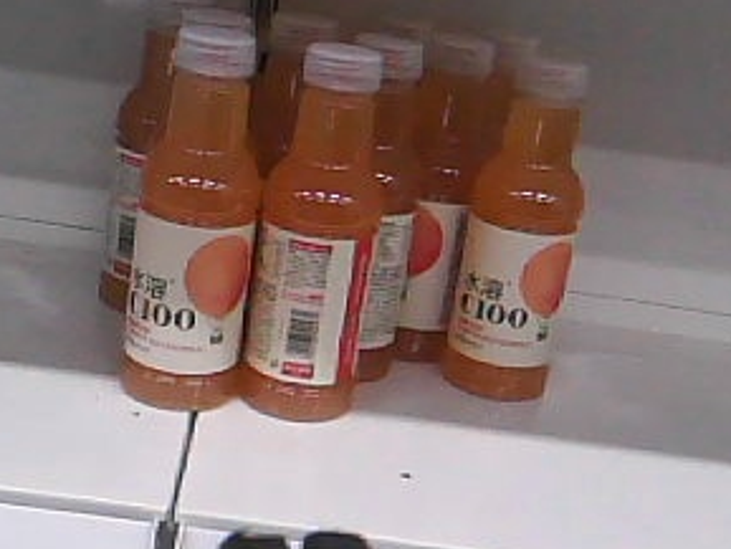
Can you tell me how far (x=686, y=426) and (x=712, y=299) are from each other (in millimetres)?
172

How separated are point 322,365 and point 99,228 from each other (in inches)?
10.73

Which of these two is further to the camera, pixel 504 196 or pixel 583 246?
pixel 583 246

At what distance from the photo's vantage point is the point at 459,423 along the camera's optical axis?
704 mm

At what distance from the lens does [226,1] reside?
0.805 metres

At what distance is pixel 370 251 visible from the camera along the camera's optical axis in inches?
25.80

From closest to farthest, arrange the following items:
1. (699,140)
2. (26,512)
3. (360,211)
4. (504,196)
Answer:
(26,512) < (360,211) < (504,196) < (699,140)

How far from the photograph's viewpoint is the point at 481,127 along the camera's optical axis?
745 mm

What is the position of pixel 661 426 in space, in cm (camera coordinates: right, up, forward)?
(17.3, -9.0, 74.6)

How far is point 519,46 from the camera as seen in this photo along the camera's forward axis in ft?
2.476

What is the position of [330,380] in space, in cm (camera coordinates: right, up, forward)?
(-1.9, -5.7, 66.8)

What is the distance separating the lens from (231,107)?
2.051 feet

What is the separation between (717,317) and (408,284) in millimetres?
263

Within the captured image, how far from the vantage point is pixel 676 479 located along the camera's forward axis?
0.682 m

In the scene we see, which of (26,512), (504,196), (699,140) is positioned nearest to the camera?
(26,512)

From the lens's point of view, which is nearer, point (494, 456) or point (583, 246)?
point (494, 456)

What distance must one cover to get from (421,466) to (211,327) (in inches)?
5.15

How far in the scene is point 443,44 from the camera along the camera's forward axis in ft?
2.439

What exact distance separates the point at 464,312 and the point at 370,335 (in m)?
0.061

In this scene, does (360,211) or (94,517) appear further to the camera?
(360,211)

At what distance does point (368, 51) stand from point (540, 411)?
24.0cm

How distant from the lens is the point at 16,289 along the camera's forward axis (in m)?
0.780

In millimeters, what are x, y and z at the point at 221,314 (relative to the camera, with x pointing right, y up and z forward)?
(-75, -21, 648)
